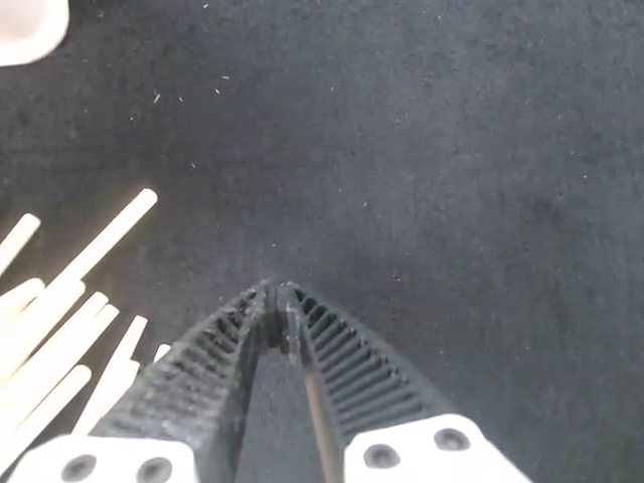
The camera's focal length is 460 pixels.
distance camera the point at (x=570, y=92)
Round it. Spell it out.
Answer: seventeen centimetres
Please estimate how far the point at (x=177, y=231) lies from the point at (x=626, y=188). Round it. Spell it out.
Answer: sixteen centimetres
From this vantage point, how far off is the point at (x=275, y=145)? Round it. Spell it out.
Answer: sixteen centimetres
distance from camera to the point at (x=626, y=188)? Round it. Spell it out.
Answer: sixteen centimetres
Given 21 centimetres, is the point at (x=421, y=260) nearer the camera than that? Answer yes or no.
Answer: yes
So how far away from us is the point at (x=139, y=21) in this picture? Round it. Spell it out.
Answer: seventeen centimetres
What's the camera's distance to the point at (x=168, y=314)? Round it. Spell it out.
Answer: fifteen centimetres
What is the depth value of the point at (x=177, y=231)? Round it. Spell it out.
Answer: sixteen centimetres
